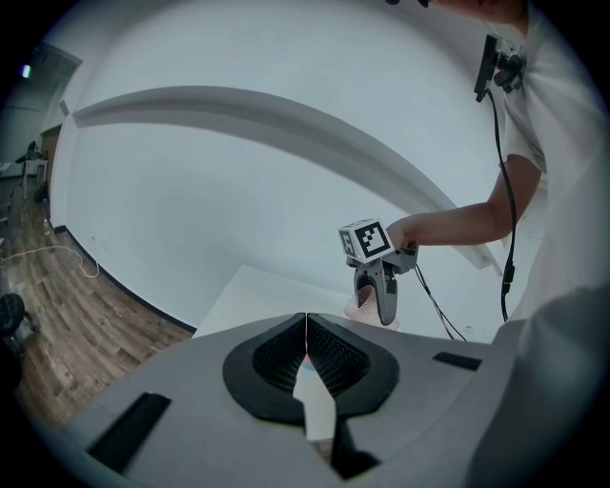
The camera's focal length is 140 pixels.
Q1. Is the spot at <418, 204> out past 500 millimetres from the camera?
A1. yes

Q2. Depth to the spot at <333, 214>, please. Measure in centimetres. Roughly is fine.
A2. Looks like 68 centimetres.

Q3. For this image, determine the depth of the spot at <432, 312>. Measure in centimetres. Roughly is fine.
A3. Around 96 centimetres.

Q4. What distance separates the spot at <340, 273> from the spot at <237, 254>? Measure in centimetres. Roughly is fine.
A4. 55 centimetres or so.

